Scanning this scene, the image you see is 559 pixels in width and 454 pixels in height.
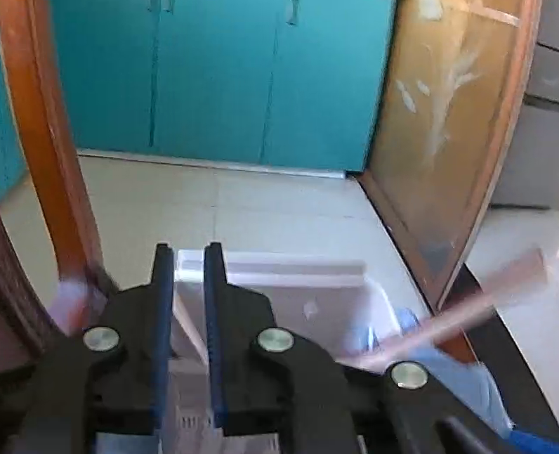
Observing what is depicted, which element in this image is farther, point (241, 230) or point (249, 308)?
point (241, 230)

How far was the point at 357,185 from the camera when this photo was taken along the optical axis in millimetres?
1704

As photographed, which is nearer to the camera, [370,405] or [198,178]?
[370,405]

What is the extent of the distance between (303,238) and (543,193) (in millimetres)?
1225

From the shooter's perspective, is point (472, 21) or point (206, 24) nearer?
point (472, 21)

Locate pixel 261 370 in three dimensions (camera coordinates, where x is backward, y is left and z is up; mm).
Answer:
(-84, 3, -29)

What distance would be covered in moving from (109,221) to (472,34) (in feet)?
3.823

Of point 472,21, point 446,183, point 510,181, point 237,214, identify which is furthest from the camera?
point 510,181

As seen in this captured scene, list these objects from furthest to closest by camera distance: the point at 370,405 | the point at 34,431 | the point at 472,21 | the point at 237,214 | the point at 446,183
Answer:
the point at 237,214 → the point at 446,183 → the point at 472,21 → the point at 370,405 → the point at 34,431

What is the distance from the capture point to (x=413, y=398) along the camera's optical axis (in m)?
0.074

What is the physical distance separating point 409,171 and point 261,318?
4.442 ft

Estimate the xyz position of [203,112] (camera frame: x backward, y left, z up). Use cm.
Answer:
(-148.5, 26.8, 40.5)

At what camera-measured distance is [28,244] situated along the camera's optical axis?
1.043 metres

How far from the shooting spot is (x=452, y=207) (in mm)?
1108

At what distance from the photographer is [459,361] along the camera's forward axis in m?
0.429

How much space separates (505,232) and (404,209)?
0.564 metres

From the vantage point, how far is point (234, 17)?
1310 mm

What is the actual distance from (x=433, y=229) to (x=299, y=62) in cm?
72.4

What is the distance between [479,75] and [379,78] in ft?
1.907

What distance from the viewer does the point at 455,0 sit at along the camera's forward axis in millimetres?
1043

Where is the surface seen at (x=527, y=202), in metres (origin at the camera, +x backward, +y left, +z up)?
(-1.736, -1.133, 0.061)

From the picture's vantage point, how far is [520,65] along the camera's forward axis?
0.792 metres

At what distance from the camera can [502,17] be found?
847 mm
